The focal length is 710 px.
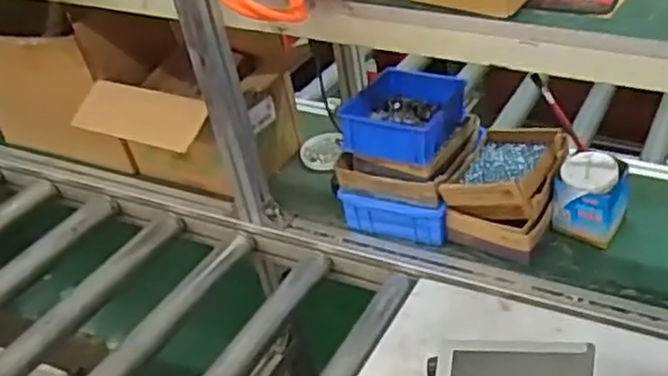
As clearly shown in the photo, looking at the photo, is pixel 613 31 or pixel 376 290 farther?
pixel 376 290

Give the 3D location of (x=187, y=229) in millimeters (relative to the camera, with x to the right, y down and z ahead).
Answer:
(-252, 74, 1335)

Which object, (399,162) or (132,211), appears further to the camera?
(132,211)

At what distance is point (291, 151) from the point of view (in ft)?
4.420

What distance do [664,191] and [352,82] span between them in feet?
2.001

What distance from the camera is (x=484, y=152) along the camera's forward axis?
3.687 ft

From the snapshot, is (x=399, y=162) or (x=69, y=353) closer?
(x=399, y=162)

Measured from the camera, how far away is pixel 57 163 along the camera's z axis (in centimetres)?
149.3

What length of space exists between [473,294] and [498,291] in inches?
1.45

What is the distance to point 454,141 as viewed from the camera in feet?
3.635

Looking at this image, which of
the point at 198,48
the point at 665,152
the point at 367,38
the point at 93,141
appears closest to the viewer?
the point at 367,38

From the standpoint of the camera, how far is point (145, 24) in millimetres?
1303

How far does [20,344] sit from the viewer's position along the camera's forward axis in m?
1.116

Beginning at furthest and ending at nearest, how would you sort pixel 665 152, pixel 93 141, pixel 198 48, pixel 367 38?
1. pixel 93 141
2. pixel 665 152
3. pixel 198 48
4. pixel 367 38

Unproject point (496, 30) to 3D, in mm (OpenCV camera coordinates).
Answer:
(189, -184, 806)

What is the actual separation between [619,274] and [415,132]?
14.40 inches

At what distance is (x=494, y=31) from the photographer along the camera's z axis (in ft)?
2.649

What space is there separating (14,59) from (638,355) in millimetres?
1157

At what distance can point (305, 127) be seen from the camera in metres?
1.431

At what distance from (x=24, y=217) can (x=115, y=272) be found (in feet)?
1.018

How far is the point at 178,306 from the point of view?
116.7 cm

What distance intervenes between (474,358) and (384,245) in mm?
372

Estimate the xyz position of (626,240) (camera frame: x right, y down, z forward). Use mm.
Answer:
(451, 81, 1034)
